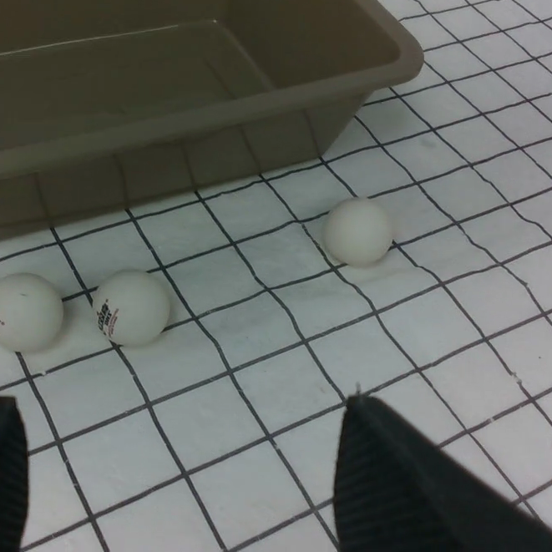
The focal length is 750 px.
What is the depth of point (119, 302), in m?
0.376
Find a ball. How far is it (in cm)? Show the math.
Pixel: (21, 306)
Edge pixels: (23, 273), (23, 351)
Span in pixels = 351 - 273 = 78 px
Physical span ≈ 3.9 cm
Distance from the camera = focal length × physical span / span in pixels = 750 × 3.9 / 78 = 37.5 cm
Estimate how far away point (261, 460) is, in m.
0.369
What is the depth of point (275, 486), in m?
0.361
